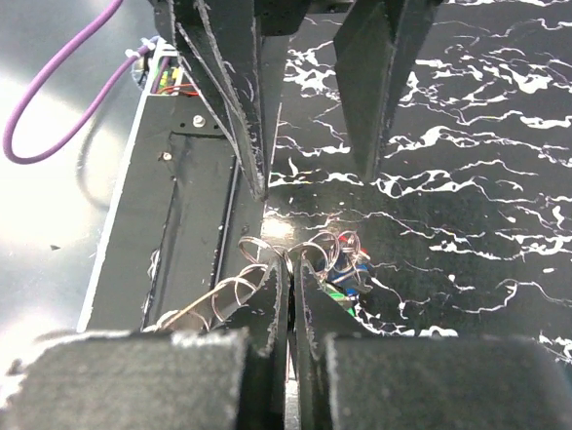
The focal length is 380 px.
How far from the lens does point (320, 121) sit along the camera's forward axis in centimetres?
43.9

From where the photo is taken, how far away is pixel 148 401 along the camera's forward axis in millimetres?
30

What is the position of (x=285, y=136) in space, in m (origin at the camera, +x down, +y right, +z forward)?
(-0.089, -0.001, 0.437)

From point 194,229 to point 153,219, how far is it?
0.154 feet

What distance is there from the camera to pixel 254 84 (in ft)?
0.449

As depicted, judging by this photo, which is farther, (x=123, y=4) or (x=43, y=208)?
(x=123, y=4)

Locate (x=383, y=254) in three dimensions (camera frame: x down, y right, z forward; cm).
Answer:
(4.0, 9.9, 38.5)

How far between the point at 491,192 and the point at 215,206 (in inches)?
11.57

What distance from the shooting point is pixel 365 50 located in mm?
161

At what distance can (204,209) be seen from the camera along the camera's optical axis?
0.415 m

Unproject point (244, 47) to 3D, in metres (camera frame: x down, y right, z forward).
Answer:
(-0.056, -0.014, 0.128)

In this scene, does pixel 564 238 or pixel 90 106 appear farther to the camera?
pixel 90 106

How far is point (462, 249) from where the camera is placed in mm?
379

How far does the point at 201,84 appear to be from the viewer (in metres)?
0.175

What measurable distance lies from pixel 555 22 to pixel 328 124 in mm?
312

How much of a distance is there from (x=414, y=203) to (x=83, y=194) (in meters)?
0.366

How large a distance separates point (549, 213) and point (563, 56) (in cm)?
20.3

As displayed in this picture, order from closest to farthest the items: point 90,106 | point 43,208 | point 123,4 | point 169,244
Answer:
point 169,244, point 43,208, point 90,106, point 123,4

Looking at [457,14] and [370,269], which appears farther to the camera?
[457,14]

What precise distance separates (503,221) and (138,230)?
382mm

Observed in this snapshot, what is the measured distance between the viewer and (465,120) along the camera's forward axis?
16.69 inches

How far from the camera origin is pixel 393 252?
0.385m

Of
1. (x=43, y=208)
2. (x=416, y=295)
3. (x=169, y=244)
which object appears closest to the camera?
(x=416, y=295)
